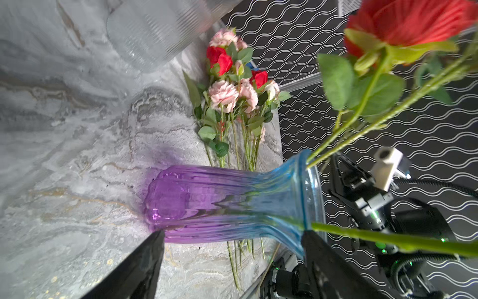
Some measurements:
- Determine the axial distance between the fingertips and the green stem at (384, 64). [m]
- 0.095 m in the pointing direction.
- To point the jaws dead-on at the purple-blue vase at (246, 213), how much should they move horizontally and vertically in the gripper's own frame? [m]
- It's 0.013 m right and 0.052 m down in the gripper's frame.
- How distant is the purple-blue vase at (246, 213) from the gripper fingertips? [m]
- approx 0.080 m
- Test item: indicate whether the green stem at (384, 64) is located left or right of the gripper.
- Right, I think.
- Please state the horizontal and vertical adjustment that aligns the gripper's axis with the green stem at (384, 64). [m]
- The in-plane displacement from the gripper axis to the green stem at (384, 64) amounts to 0.133 m right and 0.077 m up.
